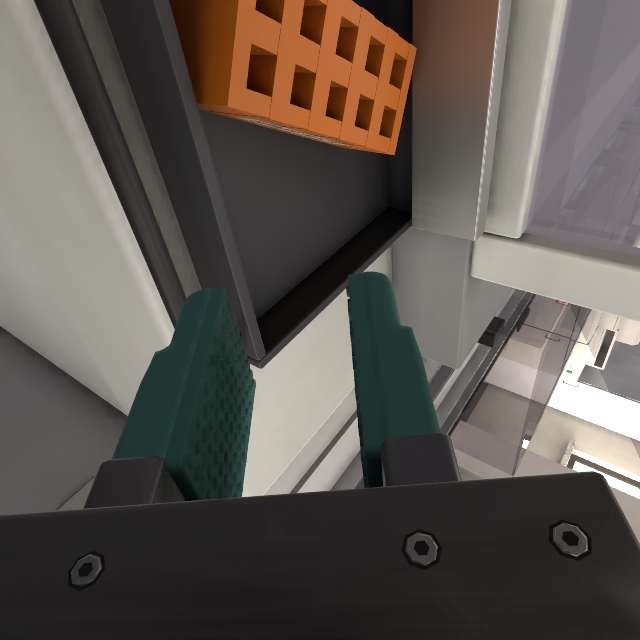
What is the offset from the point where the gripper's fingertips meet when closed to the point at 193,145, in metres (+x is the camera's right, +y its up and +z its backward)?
(-0.051, 0.083, -0.081)

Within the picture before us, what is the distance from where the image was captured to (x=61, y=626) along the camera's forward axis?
5.7 cm

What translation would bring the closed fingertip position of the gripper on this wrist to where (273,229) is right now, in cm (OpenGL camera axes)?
(-2.5, 6.5, -18.4)

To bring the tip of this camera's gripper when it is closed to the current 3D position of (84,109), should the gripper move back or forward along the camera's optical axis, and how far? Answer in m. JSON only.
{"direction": "forward", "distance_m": 0.051}

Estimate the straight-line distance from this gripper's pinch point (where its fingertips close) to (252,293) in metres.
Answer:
0.193

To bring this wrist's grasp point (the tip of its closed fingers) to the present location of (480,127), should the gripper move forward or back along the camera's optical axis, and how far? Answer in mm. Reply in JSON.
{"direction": "forward", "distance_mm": 200}

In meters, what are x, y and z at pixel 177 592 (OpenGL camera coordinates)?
(-0.017, -0.033, -0.058)

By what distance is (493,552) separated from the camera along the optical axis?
0.187ft

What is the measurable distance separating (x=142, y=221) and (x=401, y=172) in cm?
25.7

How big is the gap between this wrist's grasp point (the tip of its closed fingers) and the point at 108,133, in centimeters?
12.4

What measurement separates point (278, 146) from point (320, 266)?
0.107 metres

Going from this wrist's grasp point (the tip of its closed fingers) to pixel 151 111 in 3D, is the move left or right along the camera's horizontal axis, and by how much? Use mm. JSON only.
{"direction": "left", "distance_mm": 71}

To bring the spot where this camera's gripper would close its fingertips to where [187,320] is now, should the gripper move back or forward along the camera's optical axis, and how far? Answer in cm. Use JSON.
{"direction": "back", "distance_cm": 2.1}

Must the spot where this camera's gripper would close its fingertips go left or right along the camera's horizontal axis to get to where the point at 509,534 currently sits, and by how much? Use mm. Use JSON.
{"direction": "right", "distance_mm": 30}

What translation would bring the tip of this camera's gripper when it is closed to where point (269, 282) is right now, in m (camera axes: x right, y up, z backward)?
(-0.029, 0.030, -0.198)

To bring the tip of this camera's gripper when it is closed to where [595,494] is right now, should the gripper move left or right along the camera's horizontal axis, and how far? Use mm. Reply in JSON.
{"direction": "right", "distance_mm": 42}

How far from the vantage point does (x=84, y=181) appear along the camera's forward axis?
0.757 ft

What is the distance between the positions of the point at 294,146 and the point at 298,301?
10.6cm

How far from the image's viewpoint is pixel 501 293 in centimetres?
58.4

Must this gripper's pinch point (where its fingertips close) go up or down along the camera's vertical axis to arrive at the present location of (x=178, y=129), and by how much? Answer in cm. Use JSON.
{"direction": "up", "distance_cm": 9.0}
